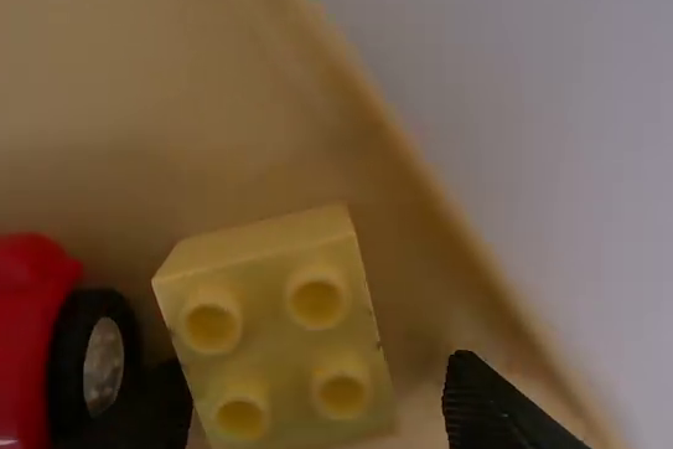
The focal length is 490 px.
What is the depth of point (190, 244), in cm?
8.7
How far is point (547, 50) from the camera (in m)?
0.086
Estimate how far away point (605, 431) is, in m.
0.106
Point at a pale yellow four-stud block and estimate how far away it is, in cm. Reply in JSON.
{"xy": [279, 334], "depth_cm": 7.5}
